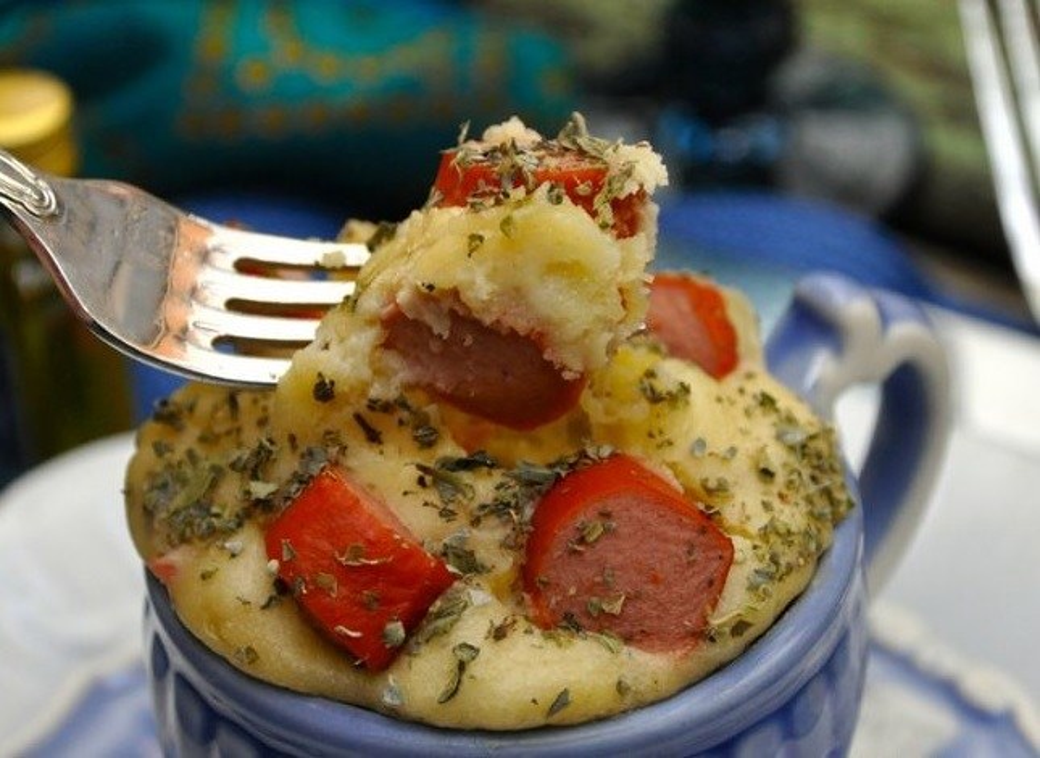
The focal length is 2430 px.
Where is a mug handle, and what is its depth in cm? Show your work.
Position in the image: (908, 397)
Edges: (834, 274), (905, 549)
Span in the image = sqrt((905 - 834)^2 + (549 - 274)^2) = 284 px
Actual span ≈ 3.8 cm
Distance from the camera = focal length * actual span / span in the image = 2430 * 3.8 / 284 = 32.5 cm
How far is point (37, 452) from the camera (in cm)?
48.4
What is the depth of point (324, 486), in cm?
27.2
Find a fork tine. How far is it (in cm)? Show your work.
Position in the image: (282, 250)
Edges: (210, 244), (368, 257)
Span in the image = sqrt((368 - 210)^2 + (257 - 244)^2) = 159 px
Actual span ≈ 2.0 cm
Distance from the camera = focal length * actual span / span in the image = 2430 * 2.0 / 159 = 30.6 cm
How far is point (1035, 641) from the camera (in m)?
0.382
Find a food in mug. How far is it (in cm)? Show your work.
Position in the image: (500, 465)
Edges: (152, 568), (784, 387)
Span in the image = sqrt((784 - 152)^2 + (568 - 387)^2) = 657 px
Actual span ≈ 7.5 cm
Distance from the camera = focal length * actual span / span in the image = 2430 * 7.5 / 657 = 27.7 cm
